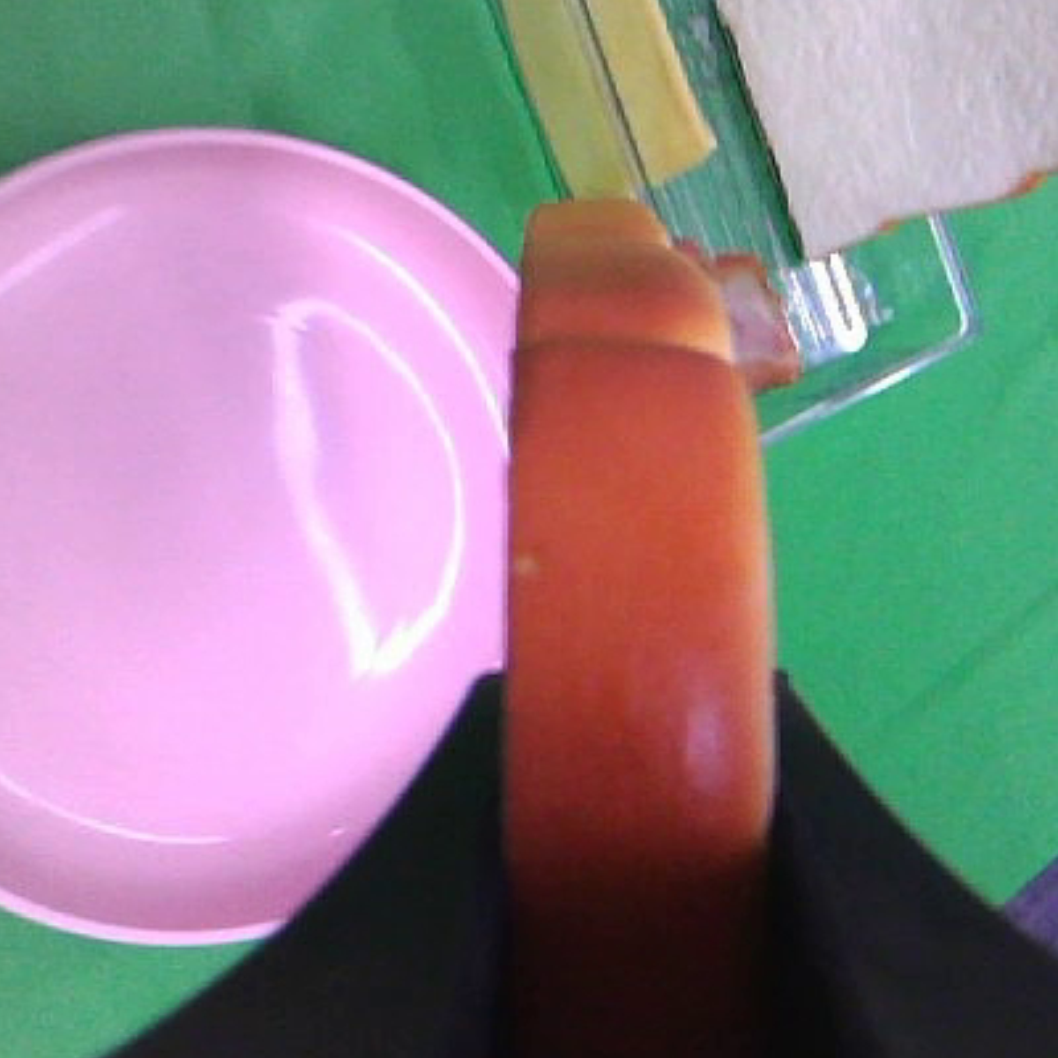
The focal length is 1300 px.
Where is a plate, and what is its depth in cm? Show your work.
Location: (120, 532)
Edges: (125, 939), (157, 133)
Apparent span = sqrt((157 - 125)^2 + (939 - 133)^2) = 807 px
Actual span ≈ 19.4 cm
Depth = focal length * actual span / apparent span = 1300 * 19.4 / 807 = 31.3 cm
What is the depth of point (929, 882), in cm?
8.2
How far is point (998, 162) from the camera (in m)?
0.437
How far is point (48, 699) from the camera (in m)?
0.315
